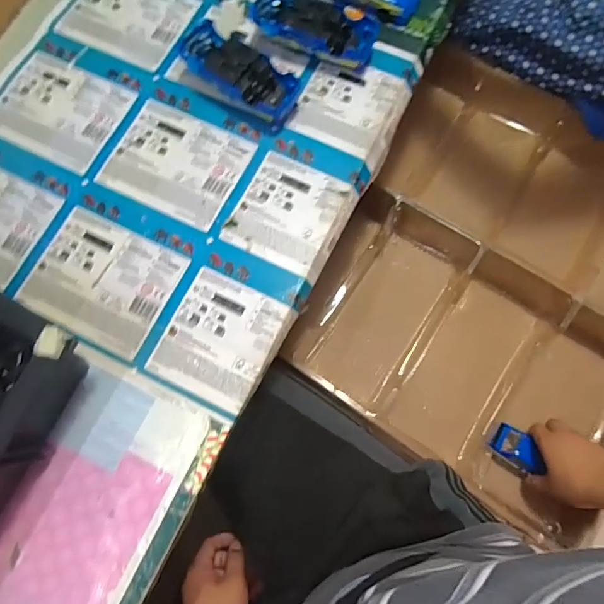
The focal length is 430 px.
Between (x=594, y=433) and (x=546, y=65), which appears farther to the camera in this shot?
(x=546, y=65)

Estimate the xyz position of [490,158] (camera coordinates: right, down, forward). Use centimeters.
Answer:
(35.4, -27.0, 81.4)

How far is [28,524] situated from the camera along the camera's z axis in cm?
36.3

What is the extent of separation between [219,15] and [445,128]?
49.3 cm

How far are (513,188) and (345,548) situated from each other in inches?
26.34

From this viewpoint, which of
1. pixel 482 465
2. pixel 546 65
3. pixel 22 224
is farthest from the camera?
pixel 546 65

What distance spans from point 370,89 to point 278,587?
53.6cm

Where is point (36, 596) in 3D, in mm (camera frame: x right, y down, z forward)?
(-215, 238, 351)

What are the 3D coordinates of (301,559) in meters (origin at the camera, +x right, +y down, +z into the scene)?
(-0.001, 0.258, 0.433)

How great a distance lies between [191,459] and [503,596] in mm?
247

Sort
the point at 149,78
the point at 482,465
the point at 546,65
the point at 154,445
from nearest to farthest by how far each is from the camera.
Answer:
the point at 154,445 < the point at 149,78 < the point at 482,465 < the point at 546,65

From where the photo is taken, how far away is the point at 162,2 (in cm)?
53.1

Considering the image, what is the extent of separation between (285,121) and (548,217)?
540mm

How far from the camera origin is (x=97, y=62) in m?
0.50

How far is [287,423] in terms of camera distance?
1.590 ft

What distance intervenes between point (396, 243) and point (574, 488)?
43.6 cm

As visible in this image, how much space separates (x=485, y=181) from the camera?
800 mm

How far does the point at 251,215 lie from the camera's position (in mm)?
433

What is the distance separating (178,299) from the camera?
1.344ft

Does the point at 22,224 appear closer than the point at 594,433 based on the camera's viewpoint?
Yes

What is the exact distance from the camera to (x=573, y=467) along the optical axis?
511mm

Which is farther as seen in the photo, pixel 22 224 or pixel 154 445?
pixel 22 224

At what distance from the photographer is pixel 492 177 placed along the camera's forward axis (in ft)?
2.63
